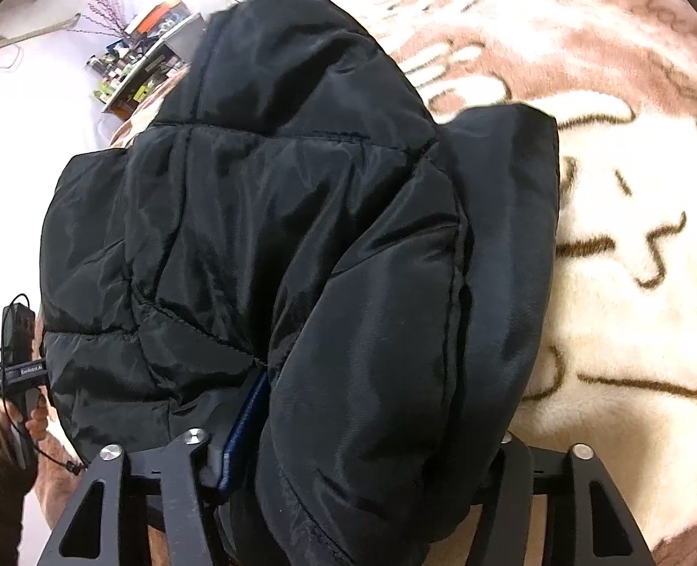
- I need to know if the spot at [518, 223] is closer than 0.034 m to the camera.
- no
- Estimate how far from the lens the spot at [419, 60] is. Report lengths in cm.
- 22.2 cm
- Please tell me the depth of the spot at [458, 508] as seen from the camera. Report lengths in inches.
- 2.3 in
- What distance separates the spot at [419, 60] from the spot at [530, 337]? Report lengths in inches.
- 10.6 in
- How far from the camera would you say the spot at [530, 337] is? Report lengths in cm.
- 6.9 cm
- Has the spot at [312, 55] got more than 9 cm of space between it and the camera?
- yes
